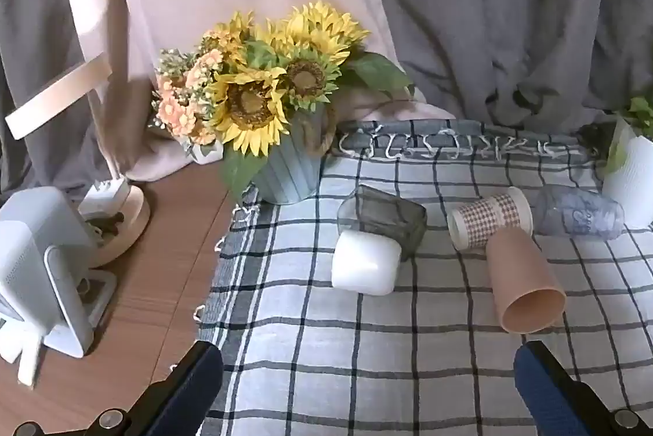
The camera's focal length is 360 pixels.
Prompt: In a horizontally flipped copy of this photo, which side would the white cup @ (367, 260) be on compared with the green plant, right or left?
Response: right

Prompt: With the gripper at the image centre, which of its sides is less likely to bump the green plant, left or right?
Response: left

